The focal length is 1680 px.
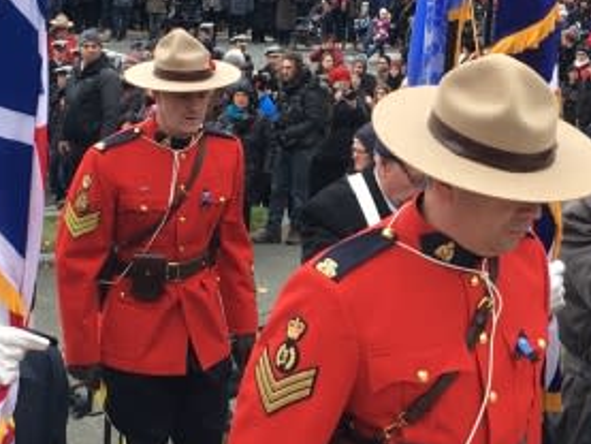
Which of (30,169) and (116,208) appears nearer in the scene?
(30,169)

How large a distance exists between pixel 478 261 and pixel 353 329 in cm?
34

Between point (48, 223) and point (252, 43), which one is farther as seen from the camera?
point (252, 43)

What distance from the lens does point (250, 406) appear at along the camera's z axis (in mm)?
3607

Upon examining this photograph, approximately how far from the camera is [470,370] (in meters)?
3.65

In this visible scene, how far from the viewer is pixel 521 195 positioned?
3.40 meters

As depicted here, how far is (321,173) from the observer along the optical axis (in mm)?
15272

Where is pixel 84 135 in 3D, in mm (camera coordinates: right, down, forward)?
(-1775, -729, 14312)

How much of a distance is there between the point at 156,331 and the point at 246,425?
2.60 metres

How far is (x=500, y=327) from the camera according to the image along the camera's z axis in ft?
12.3

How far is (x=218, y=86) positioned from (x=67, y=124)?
8.02 meters

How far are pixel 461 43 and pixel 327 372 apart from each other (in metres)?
2.27

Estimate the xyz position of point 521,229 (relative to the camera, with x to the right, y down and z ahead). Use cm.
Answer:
(49, 2, 360)

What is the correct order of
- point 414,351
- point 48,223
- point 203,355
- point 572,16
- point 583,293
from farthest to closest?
point 572,16
point 48,223
point 203,355
point 583,293
point 414,351

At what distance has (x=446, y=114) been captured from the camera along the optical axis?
3548mm

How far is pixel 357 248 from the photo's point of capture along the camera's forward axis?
3683 millimetres

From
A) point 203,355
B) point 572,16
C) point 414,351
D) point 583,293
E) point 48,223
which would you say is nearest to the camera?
point 414,351

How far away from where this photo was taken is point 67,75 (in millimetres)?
16561

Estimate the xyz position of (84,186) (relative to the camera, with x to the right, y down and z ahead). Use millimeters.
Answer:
(-775, -130, 6250)

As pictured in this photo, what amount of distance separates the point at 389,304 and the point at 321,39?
92.5ft

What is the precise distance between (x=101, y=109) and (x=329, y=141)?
88.8 inches

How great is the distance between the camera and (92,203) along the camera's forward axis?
245 inches

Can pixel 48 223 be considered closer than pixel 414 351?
No
